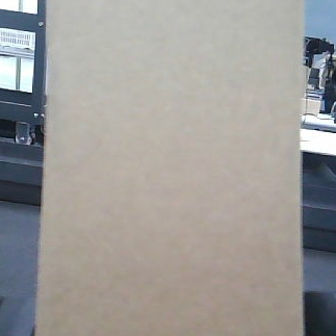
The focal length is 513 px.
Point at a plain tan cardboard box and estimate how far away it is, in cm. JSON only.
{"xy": [171, 194], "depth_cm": 9.7}
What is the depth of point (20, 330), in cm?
9.4
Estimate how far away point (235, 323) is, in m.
0.09
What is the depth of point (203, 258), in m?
0.10
